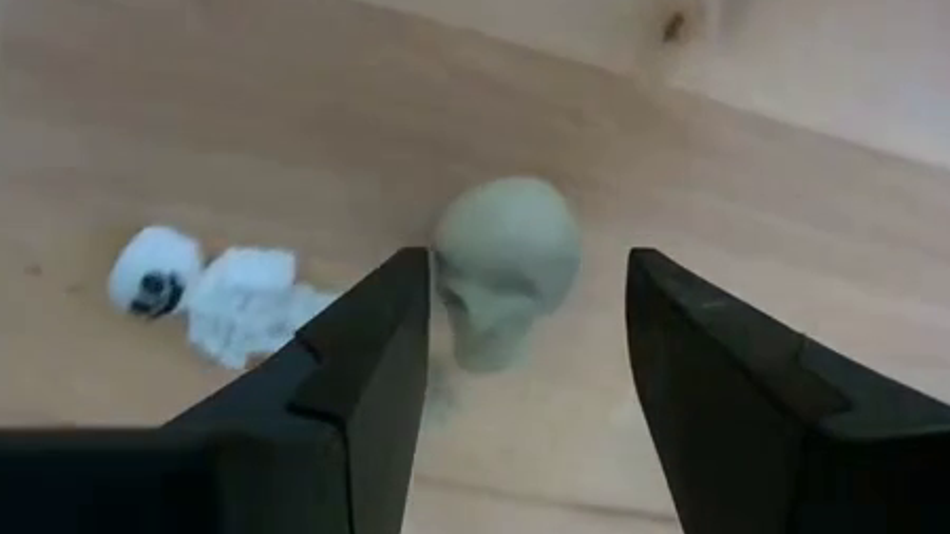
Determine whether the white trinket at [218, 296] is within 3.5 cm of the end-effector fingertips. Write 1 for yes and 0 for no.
0
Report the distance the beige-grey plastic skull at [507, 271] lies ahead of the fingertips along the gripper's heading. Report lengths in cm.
around 0.6 cm
